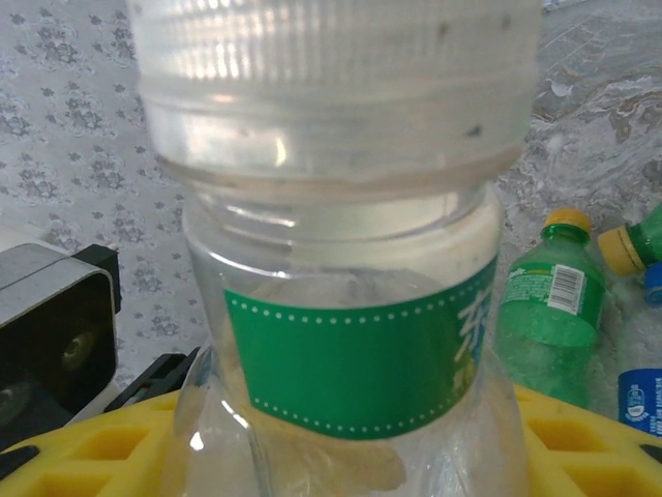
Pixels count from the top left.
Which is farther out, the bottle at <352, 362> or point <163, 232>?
I think point <163, 232>.

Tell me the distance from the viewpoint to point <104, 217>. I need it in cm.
59.4 cm, roughly.

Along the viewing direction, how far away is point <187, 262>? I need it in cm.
66.6 cm from the camera.

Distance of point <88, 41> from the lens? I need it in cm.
Point <88, 41> sits about 53.3 cm away.

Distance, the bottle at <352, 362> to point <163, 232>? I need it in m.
Around 0.639 m.

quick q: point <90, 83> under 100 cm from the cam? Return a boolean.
True

